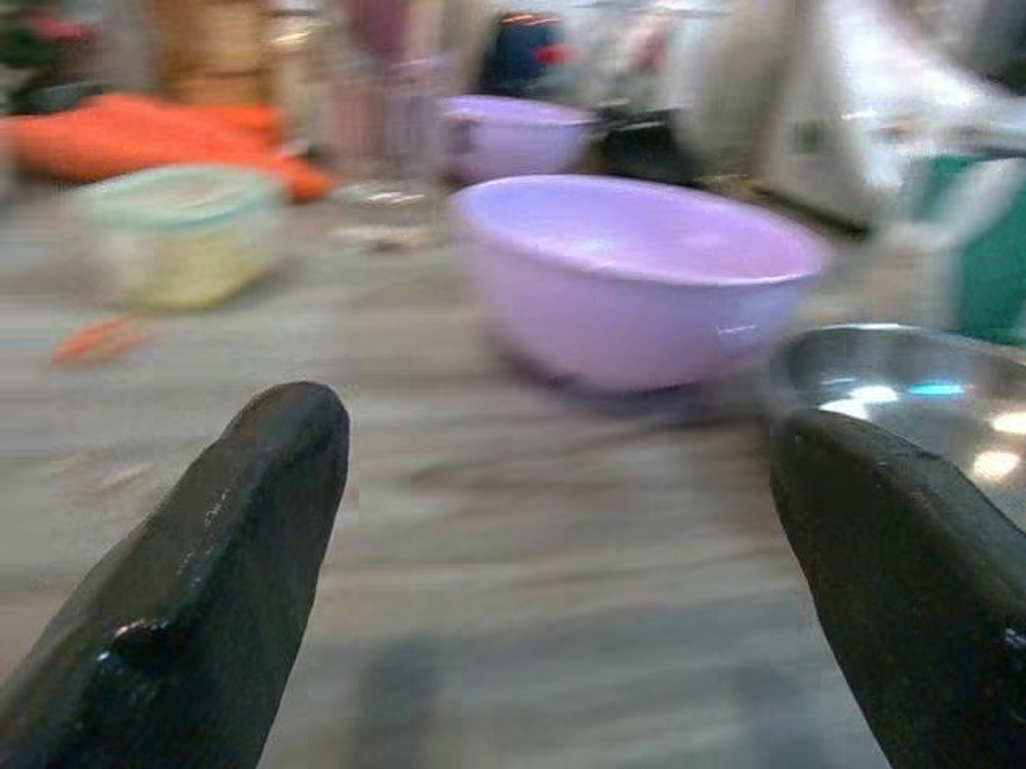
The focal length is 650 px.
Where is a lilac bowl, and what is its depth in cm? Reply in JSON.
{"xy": [626, 287], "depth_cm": 20.4}
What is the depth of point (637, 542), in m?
0.181
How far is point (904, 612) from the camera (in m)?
0.071
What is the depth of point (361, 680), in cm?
13.6
